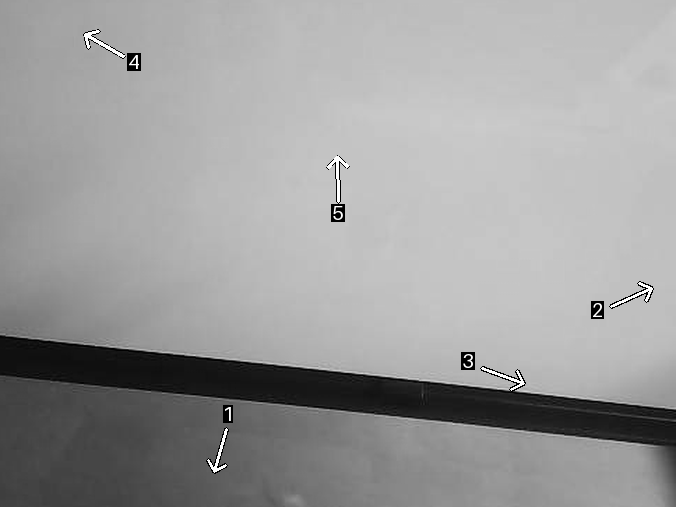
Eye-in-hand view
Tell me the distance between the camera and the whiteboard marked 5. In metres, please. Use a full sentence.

The distance from the camera to the whiteboard marked 5 is 0.400 metres.

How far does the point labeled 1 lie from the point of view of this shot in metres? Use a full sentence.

The point labeled 1 appears at a camera distance of 0.403 metres.

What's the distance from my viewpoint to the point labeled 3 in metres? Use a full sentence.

The point labeled 3 is at a depth of 0.470 metres.

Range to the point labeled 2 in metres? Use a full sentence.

The point labeled 2 appears at a camera distance of 0.423 metres.

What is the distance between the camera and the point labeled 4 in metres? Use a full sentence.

The estimated depth of the point labeled 4 from the camera is 0.381 metres.

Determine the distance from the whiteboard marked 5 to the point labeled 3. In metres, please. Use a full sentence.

The real-world distance between the whiteboard marked 5 and the point labeled 3 is approximately 0.223 metres.

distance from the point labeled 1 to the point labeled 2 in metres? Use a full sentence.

Measured point to point, the point labeled 1 and the point labeled 2 are 0.315 metres apart.

